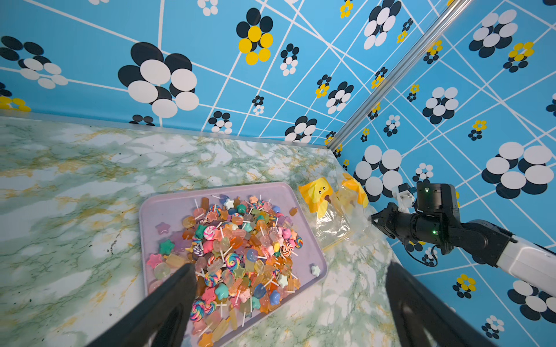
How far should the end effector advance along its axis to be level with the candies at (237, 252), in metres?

0.203 m

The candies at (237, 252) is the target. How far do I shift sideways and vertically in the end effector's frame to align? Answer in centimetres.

9.7 cm left; 22.8 cm down

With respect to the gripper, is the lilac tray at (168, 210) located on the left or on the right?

left

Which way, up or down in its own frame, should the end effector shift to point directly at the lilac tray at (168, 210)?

down

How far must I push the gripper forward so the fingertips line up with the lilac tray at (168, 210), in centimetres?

24.9 cm

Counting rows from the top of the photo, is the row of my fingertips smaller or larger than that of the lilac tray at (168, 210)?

larger

